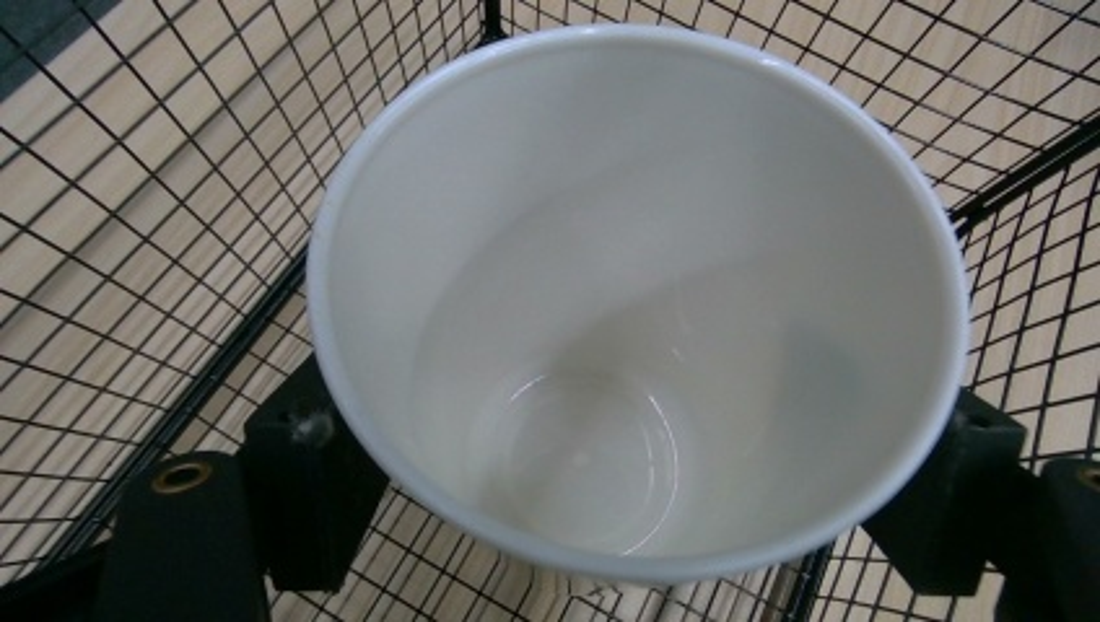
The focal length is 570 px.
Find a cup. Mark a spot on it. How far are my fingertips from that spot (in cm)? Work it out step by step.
Where the fingertips would meet: pixel (598, 348), depth ≈ 11.4 cm
Cup: pixel (636, 299), depth ≈ 10.6 cm
Ahead = object depth - fingertip depth = 10.6 - 11.4 = -0.8 cm
Right of the fingertips ≈ 0.7 cm
Down from the fingertips ≈ -1.0 cm
Total distance = √(ahead² + right² + down²) = √((-0.8)² + 0.7² + (-1.0)²) = 1.5 cm
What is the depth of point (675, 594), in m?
0.179
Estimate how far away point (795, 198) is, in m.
0.071
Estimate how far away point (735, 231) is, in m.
0.081
